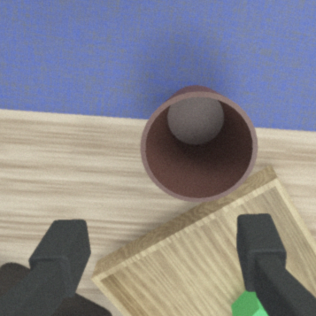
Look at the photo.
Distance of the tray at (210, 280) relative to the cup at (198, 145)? It comes to 14 centimeters.
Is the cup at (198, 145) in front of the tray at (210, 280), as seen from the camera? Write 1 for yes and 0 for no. 1
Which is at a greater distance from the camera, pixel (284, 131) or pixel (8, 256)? The more distant is pixel (8, 256).
